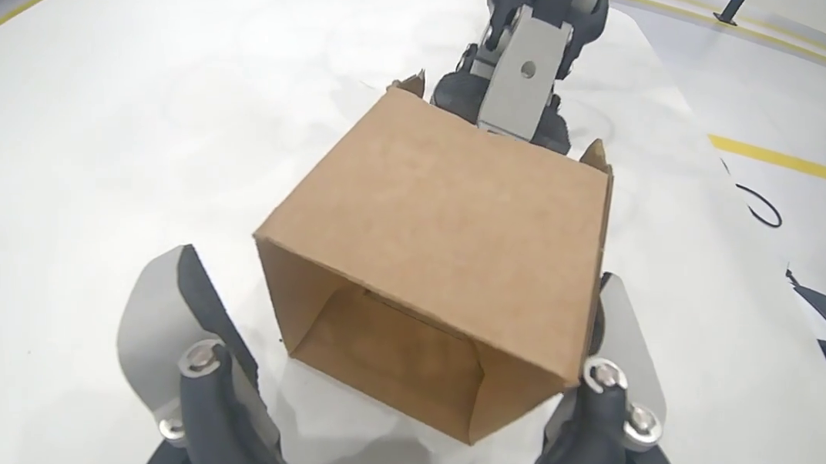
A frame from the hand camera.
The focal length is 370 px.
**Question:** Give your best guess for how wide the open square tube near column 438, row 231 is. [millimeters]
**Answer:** 81 mm

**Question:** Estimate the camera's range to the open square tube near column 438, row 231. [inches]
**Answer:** 3.7 in

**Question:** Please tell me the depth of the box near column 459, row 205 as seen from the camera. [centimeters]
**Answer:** 9.9 cm

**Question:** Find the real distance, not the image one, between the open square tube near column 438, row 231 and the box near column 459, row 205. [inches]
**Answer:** 0.4 in

